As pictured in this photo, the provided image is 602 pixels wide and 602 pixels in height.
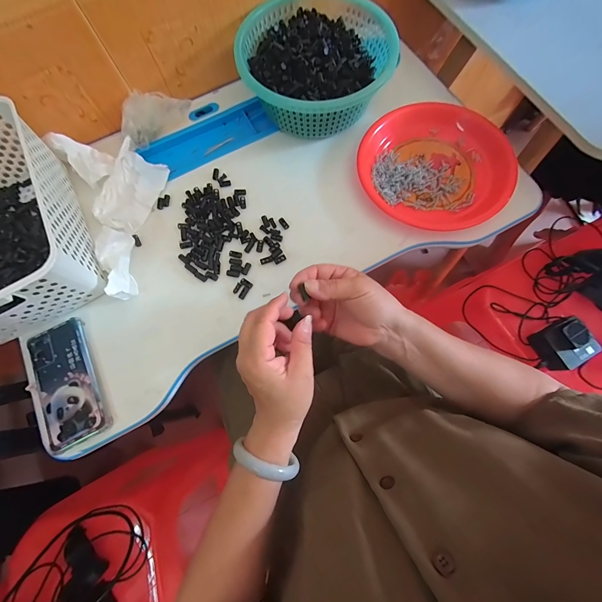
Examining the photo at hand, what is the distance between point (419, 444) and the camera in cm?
29.1

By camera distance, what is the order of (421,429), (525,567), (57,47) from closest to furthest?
(525,567) < (421,429) < (57,47)

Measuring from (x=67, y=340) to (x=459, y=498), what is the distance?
495 mm

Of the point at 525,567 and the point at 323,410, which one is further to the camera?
the point at 323,410

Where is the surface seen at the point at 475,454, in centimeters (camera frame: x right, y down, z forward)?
(15.3, 13.5, 25.6)

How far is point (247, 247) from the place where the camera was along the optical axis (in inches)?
17.52

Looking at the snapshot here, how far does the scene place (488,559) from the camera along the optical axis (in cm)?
18.8

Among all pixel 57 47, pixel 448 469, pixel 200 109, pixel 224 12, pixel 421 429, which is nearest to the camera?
pixel 448 469

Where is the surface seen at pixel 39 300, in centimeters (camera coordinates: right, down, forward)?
(-33.2, 0.0, 37.2)

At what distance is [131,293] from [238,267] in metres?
0.158

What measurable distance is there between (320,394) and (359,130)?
44.1cm

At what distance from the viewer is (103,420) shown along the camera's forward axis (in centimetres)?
37.8

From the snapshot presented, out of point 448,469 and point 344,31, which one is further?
point 344,31

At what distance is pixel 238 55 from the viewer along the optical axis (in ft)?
1.456

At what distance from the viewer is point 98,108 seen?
50.5 centimetres

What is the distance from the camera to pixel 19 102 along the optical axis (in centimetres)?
44.7

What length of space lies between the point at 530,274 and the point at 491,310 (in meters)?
0.123

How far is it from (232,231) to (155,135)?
0.788 ft

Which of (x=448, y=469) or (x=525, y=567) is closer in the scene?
(x=525, y=567)

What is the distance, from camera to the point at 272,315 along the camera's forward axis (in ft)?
0.916

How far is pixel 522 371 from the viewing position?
340 mm

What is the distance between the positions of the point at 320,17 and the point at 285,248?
423mm

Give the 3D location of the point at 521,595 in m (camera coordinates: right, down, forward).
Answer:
(0.127, 0.170, 0.168)
